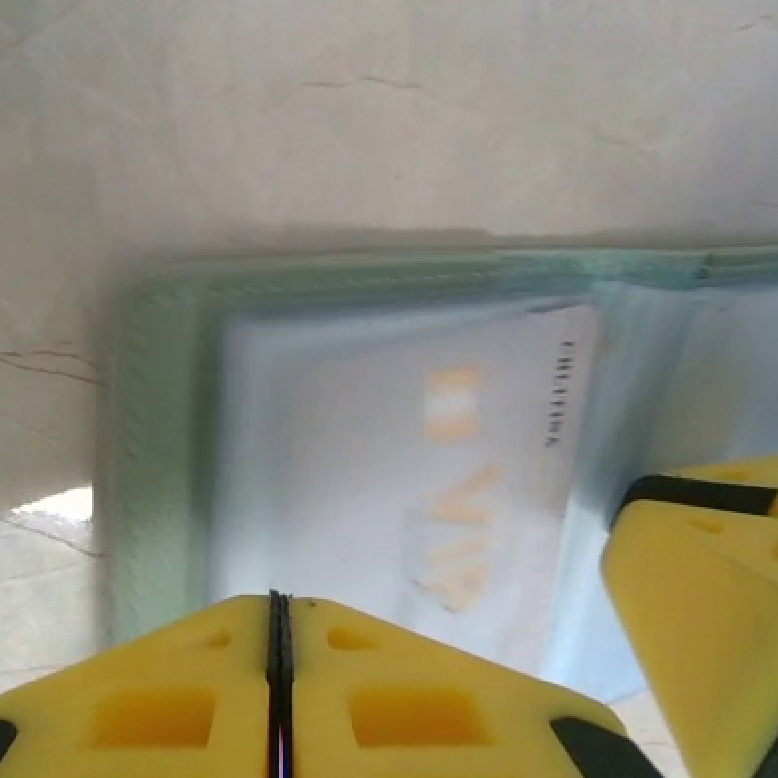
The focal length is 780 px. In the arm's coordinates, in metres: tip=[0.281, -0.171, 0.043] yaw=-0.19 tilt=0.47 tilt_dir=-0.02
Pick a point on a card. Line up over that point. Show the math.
Card: pixel (446, 462)
Where the gripper would land: (208, 535)
Error right in the image ≈ 0.040 m
Error up in the image ≈ 0.002 m
Image right, in the arm's axes = (cos(yaw), sin(yaw)) = (cos(-0.19), sin(-0.19)) = (0.982, -0.189)
Image up, in the arm's axes = (-sin(yaw), cos(yaw)) = (0.189, 0.982)
Move = error right · image right + error up · image up = 0.040 · (0.982, -0.189) + 0.002 · (0.189, 0.982) = (0.040, -0.006) m
New position = tip + move = (0.281, -0.171) + (0.040, -0.006) = (0.321, -0.177) m
Distance to move = √(0.040² + (-0.006)²) = 0.040 m
Lined up already (within 0.02 m)? 0.040 ≥ 0.02, so no
